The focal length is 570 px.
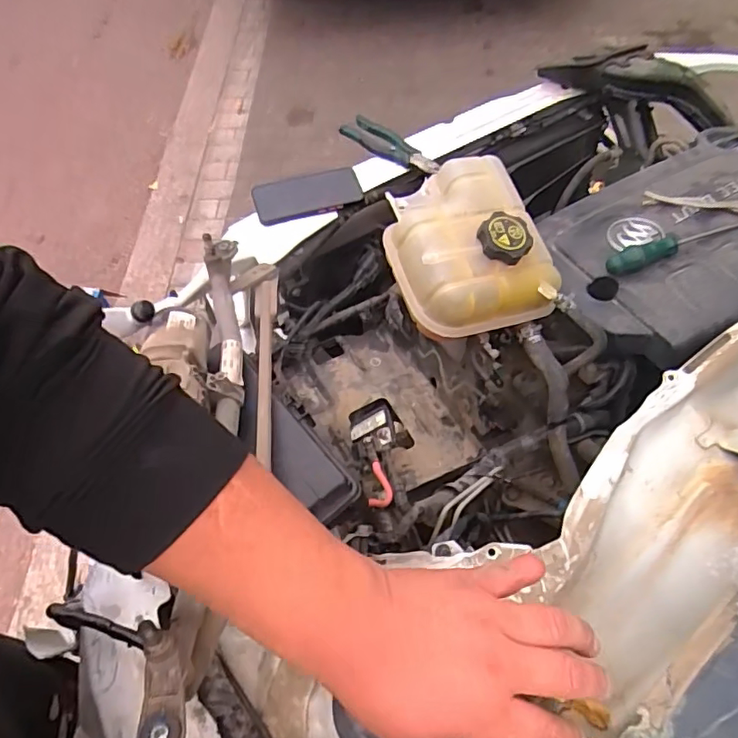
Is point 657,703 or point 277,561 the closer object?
point 277,561

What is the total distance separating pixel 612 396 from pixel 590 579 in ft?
0.947

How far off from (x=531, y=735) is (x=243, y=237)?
29.33 inches

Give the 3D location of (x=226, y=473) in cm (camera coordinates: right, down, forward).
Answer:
(-7.8, 5.7, 31.5)

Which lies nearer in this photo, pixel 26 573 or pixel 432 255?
pixel 432 255

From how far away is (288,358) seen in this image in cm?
90.0

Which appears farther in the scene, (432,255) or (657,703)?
(432,255)

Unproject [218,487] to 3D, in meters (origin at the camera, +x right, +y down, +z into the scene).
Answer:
(-0.081, 0.064, 0.310)

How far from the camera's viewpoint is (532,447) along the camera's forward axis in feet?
2.461

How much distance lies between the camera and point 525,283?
0.655 metres

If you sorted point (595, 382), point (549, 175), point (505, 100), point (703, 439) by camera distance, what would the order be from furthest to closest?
point (549, 175) → point (505, 100) → point (595, 382) → point (703, 439)

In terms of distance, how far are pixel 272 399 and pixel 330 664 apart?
0.317 metres

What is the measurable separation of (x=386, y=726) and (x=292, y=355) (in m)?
0.634

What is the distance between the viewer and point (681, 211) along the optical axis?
764 mm

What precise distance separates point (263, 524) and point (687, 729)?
0.294m

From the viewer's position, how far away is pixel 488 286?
64.2 centimetres

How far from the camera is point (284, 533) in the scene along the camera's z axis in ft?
1.036

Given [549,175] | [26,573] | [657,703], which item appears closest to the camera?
[657,703]

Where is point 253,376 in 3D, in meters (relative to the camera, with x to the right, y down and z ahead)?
(-0.123, 0.009, 0.614)

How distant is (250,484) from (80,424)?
92 millimetres

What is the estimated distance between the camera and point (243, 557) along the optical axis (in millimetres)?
303

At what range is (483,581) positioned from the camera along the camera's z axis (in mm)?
352

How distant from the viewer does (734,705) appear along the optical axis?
0.339 m
